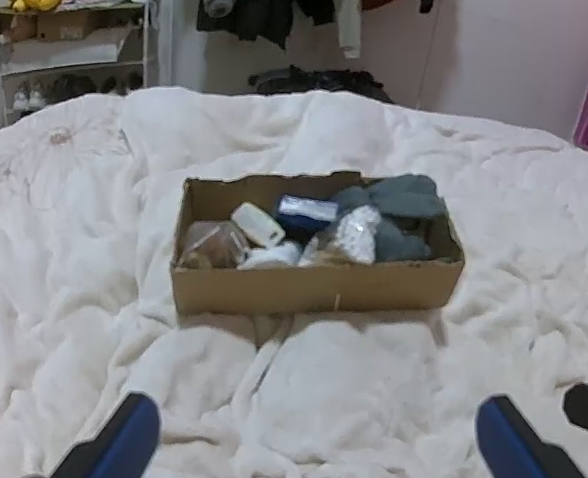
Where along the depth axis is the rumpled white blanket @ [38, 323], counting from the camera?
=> Approx. 38.3 cm
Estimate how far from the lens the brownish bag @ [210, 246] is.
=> Approx. 36.7 cm
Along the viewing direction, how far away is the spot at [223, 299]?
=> Approx. 36.4 cm
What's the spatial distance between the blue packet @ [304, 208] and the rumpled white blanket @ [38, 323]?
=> Approx. 29.7 cm
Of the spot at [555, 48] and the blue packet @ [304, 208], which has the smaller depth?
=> The blue packet @ [304, 208]
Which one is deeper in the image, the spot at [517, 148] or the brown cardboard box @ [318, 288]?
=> The spot at [517, 148]
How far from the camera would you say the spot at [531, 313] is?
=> Approx. 43.0 cm
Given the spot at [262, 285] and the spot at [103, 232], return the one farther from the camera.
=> The spot at [103, 232]
